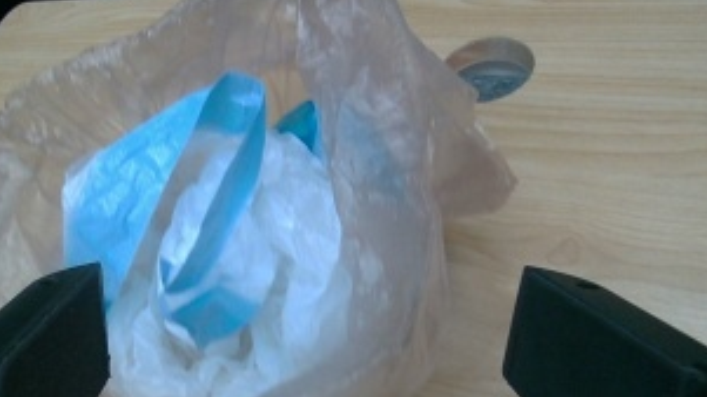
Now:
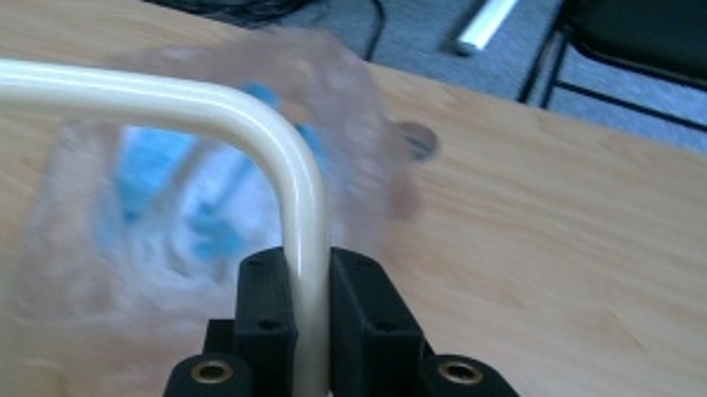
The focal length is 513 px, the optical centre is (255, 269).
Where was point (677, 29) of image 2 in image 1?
out of view
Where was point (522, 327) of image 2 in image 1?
out of view
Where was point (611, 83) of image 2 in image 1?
out of view
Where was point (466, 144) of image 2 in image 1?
[575, 46]
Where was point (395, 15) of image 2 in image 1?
out of view
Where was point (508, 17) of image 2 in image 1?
out of view
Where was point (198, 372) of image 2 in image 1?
on the gripper
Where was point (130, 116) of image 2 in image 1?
moved
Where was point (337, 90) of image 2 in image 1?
[342, 36]
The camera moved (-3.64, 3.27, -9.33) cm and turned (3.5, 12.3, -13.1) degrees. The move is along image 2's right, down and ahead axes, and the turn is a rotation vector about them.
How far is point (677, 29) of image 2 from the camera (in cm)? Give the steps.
In image 1: out of view, so can't triangulate
Depth ≈ 70.8 cm
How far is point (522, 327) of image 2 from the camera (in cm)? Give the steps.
In image 1: out of view, so can't triangulate
Depth ≈ 31.1 cm
